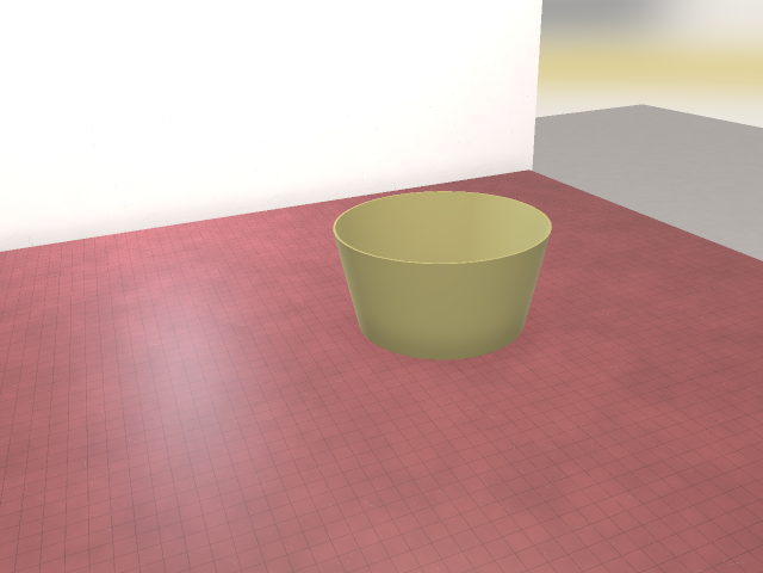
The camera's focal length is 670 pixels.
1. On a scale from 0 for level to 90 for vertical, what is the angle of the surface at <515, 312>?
79°
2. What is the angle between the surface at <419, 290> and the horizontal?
79°
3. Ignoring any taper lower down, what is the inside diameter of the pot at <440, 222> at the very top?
23 centimetres
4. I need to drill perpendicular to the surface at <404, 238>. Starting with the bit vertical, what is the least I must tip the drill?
79°
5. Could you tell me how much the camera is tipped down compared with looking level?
25°
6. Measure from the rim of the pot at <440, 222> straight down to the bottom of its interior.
11 centimetres
